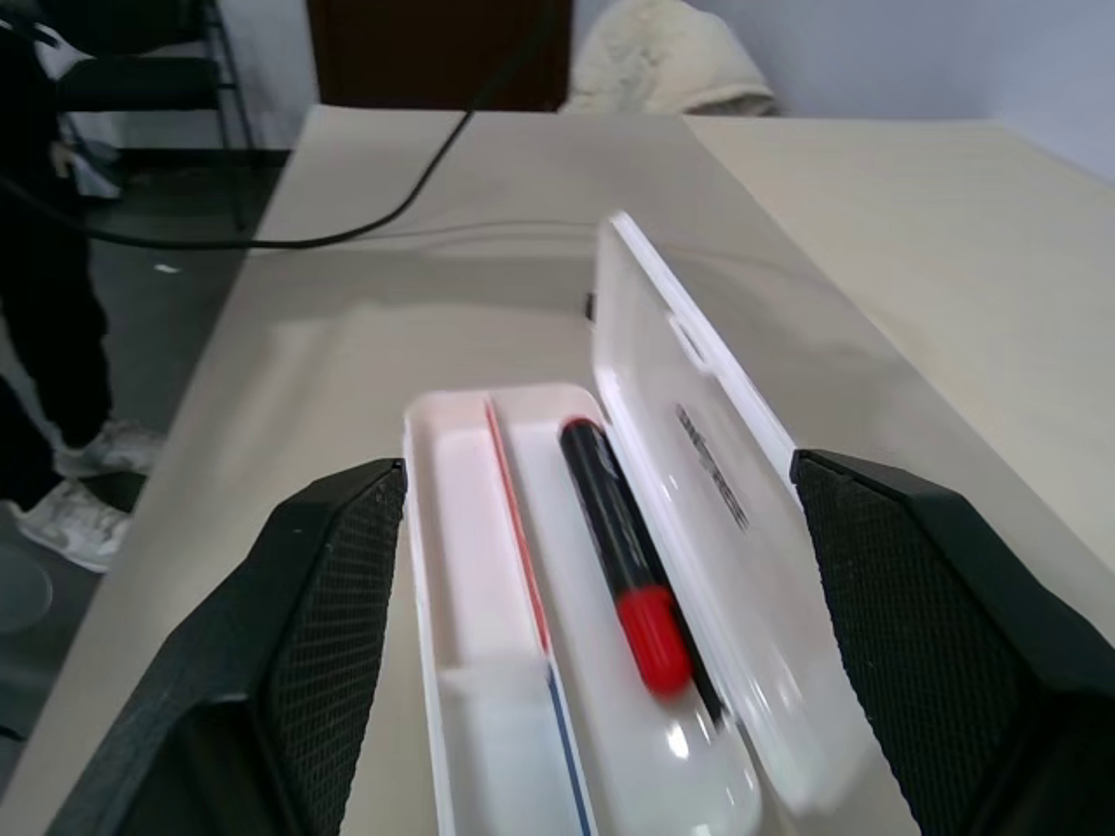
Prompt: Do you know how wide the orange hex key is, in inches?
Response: I can't spot any orange hex key.

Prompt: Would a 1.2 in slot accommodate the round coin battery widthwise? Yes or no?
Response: I'd need a view that shows the round coin battery, and this one doesn't.

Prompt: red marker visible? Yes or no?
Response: yes

